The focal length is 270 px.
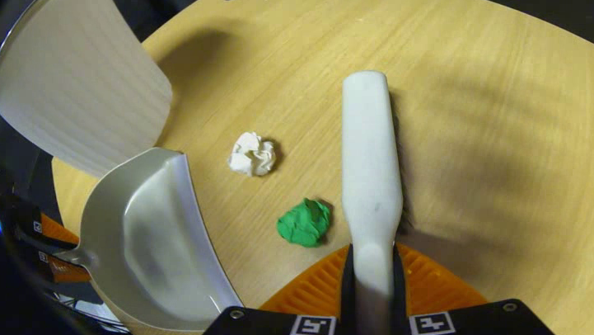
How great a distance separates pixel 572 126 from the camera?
0.144 metres

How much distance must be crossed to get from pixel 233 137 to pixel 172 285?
185mm

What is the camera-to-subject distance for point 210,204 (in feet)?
0.783

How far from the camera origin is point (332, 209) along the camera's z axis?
20.1 centimetres

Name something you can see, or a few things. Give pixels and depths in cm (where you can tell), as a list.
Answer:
- bin (73,82)
- small broom (370,155): 14.6 cm
- green wad (305,223): 18.5 cm
- white wad (252,153): 22.6 cm

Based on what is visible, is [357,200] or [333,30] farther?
[333,30]

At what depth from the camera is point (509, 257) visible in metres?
0.139

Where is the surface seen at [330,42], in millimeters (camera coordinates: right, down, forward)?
(33, -162, 272)

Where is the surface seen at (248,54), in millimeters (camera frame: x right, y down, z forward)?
(-69, -158, 306)

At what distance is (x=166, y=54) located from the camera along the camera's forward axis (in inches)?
15.18

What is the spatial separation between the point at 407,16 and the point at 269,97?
20.7 cm

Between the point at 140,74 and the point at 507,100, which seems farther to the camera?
the point at 140,74

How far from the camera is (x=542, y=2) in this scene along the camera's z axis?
0.171 meters

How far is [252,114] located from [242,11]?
0.253 m

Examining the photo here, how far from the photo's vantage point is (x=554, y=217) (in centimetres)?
13.2

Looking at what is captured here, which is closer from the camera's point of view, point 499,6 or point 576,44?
point 576,44

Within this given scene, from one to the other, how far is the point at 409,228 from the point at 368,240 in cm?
6.5

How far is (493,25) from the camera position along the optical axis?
0.212m
